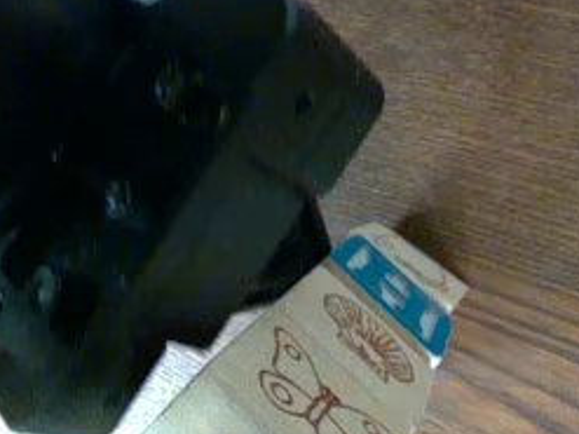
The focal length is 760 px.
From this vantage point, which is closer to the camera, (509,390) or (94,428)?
(94,428)

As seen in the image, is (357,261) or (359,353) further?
(357,261)

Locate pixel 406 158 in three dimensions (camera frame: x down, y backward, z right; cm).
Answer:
(-1.6, -21.4, 3.2)

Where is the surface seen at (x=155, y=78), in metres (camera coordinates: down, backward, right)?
(-0.019, -0.102, -0.018)

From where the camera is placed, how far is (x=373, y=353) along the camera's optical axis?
139 millimetres

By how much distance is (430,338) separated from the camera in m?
0.16

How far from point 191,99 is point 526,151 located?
0.410 feet

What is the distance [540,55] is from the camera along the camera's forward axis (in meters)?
0.20

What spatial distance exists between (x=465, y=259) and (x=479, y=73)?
0.160 feet

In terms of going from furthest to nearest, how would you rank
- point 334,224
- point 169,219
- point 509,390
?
point 334,224 → point 509,390 → point 169,219

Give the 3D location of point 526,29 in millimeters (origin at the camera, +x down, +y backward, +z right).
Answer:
(-48, -201, 60)

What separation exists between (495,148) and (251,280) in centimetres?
11.6

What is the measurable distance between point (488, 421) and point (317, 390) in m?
0.10

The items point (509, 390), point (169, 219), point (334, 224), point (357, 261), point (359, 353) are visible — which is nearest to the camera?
point (169, 219)

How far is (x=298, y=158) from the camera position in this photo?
103mm

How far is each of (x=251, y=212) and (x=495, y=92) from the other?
122 millimetres

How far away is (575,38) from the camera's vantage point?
0.20m

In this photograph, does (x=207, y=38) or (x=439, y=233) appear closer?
(x=207, y=38)

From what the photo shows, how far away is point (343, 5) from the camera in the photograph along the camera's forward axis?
225 millimetres

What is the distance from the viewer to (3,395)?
98 millimetres

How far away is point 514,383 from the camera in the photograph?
0.652 feet

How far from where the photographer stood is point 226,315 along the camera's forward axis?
106 mm

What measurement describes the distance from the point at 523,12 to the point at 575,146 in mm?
37
